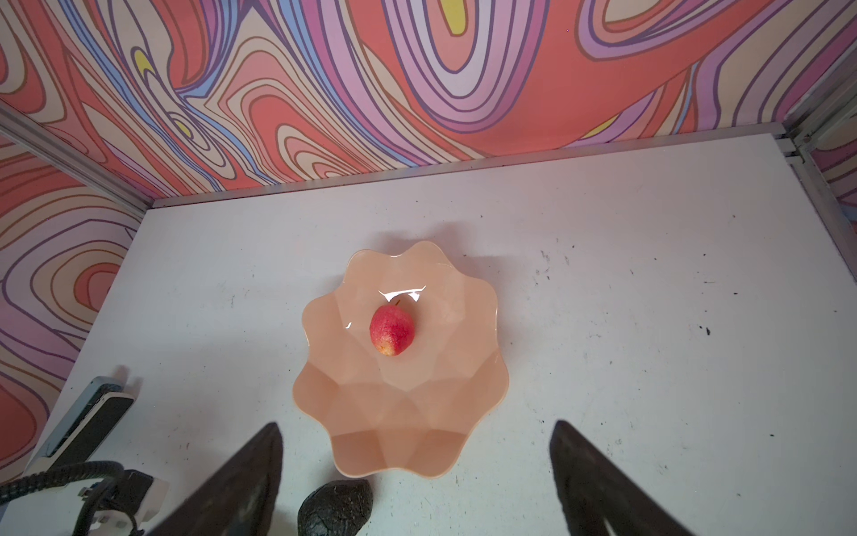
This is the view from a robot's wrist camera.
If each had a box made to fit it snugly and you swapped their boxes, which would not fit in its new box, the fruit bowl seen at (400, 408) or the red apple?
the fruit bowl
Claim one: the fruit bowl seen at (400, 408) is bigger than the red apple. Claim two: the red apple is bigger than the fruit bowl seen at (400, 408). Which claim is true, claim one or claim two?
claim one
